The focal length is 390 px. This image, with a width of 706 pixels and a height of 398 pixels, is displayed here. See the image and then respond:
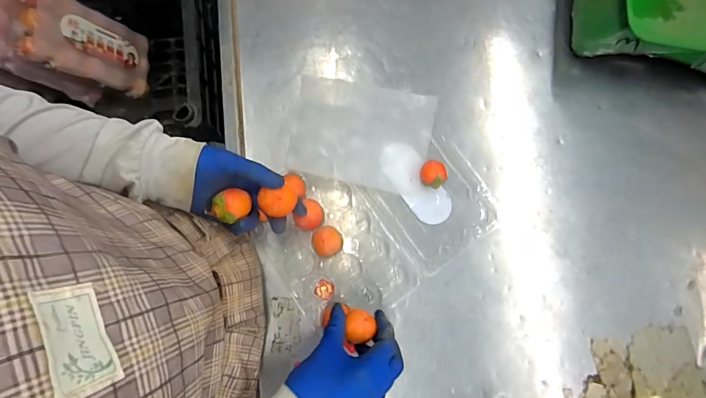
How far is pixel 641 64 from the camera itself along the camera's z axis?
0.625 metres

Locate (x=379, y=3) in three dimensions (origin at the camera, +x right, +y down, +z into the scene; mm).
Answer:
(42, -311, 622)

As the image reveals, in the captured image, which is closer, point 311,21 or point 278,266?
point 278,266

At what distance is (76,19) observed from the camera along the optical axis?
0.664 m

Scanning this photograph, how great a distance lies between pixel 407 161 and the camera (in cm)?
56.6

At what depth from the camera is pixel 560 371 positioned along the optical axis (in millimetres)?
525

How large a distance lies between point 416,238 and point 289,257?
0.585ft

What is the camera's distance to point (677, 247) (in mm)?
555

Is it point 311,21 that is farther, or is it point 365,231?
point 311,21

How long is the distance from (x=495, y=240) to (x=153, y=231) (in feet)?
1.430

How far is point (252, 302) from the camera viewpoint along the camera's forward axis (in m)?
0.436

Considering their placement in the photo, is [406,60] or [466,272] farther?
[406,60]

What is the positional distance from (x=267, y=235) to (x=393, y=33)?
0.366 m

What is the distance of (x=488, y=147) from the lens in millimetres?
581

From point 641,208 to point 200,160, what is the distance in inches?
23.79

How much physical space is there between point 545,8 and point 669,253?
0.416 meters

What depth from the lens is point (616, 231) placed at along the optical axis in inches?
22.02

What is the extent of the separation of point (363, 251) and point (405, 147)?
0.529 ft

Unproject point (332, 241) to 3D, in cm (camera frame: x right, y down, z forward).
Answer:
(-2.7, 5.5, 51.5)

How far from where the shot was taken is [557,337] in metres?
0.533

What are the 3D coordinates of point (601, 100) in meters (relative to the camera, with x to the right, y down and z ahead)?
(0.387, -0.153, 0.604)
